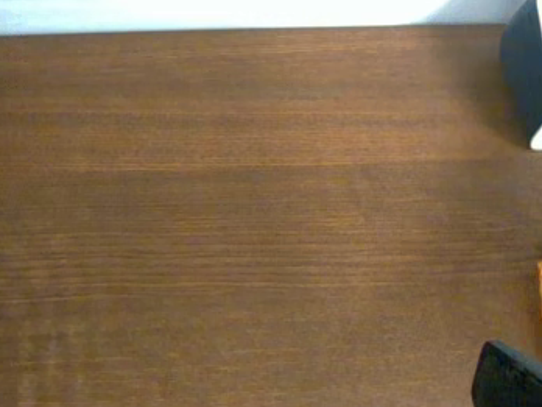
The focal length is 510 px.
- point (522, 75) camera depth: 0.452 m
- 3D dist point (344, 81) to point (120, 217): 0.235 m
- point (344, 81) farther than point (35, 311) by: 0.101 m
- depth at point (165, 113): 0.442 m
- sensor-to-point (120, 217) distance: 0.402 m
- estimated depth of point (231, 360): 0.368 m
